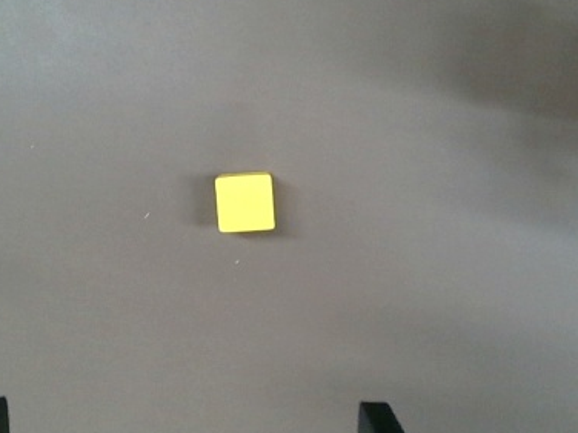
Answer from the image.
The block is roughly 2.1 inches across.
The image puts the block at a depth of 20.7 inches.
